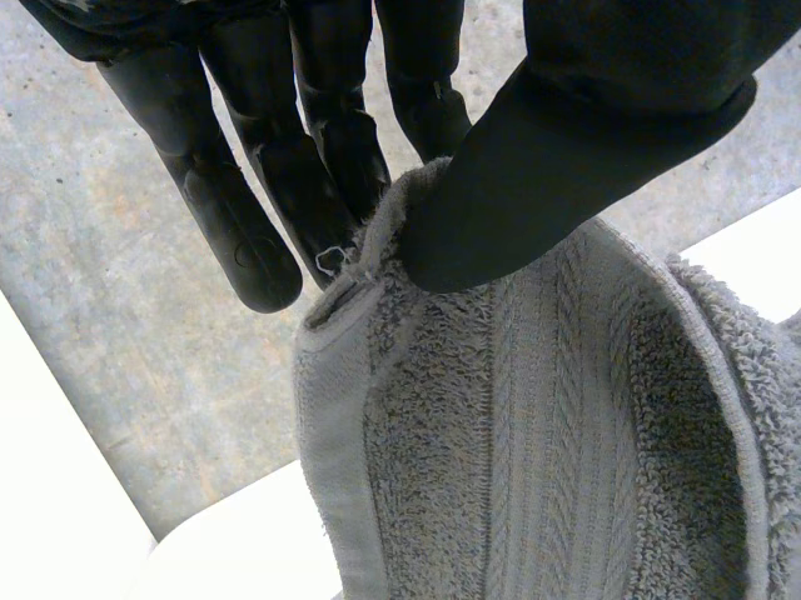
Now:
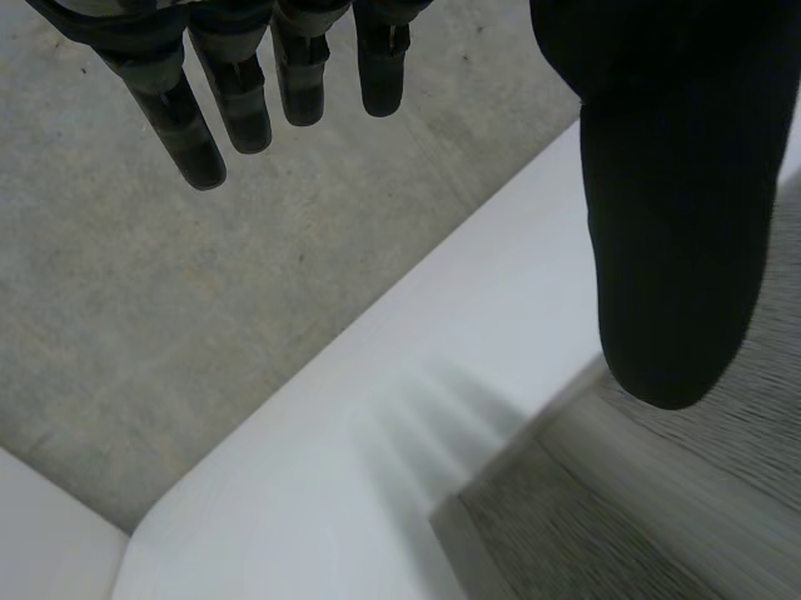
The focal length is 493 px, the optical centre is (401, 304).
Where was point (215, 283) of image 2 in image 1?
[285, 353]
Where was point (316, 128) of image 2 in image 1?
hidden
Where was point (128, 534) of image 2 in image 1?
[157, 540]
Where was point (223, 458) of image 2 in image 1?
[250, 497]
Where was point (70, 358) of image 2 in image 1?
[162, 384]
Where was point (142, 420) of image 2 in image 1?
[197, 448]
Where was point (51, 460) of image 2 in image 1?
[122, 460]
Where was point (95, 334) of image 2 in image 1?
[186, 371]
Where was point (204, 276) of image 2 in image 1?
[278, 347]
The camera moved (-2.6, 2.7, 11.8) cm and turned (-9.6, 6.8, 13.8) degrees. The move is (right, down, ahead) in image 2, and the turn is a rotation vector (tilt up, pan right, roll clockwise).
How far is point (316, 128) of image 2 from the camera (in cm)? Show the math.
Match in image 1: hidden, so can't triangulate
Depth ≈ 55.2 cm
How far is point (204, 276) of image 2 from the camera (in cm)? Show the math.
Match in image 1: (278, 347)
Lens distortion: small
Corrected for the turn = (278, 347) rotated by (9.6, -6.8, -13.8) degrees = (219, 301)
Disparity in y = 301 - 276 = 25 px
Pixels from centre = 301 - 304 = -3 px
Depth = (focal length × move down - pixels from centre × move ahead) / disparity = (493 × 2.7 - (-3) × 11.8) / 25 = (1331.1 - (-35.4)) / 25 = 1366.5 / 25 = 54.7 cm
